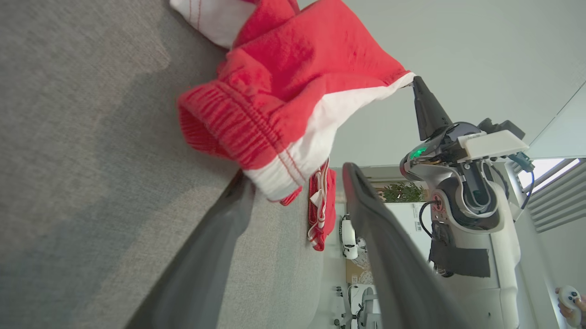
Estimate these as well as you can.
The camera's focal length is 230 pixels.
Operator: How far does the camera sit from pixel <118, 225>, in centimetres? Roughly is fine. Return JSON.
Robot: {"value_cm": 11}
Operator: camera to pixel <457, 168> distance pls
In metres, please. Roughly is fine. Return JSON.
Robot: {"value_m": 0.21}
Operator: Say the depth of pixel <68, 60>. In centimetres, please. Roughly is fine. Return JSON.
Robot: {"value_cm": 9}
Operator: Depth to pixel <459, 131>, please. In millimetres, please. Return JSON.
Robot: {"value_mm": 206}
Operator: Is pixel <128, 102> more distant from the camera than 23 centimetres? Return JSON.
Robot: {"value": false}
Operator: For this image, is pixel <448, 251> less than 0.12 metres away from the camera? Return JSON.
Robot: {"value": false}
